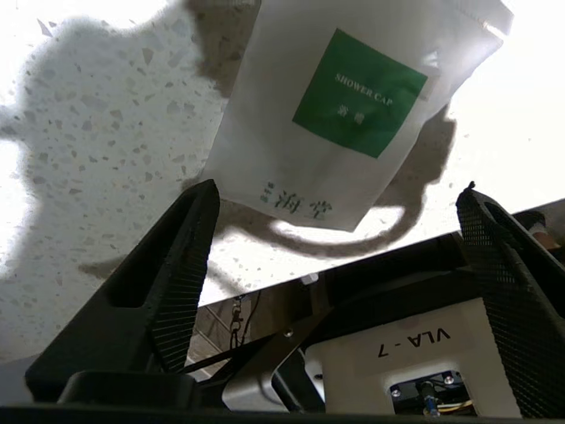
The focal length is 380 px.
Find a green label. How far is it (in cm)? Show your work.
Location: (364, 89)
Edges: (334, 142), (382, 53)
Span in the image = sqrt((382 - 334)**2 + (142 - 53)**2) = 101 px
True span ~ 2.7 cm
Distance = focal length * true span / span in the image = 380 * 2.7 / 101 = 10.2 cm
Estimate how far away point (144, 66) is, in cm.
11.9
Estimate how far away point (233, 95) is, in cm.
11.3
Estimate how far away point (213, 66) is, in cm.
12.1
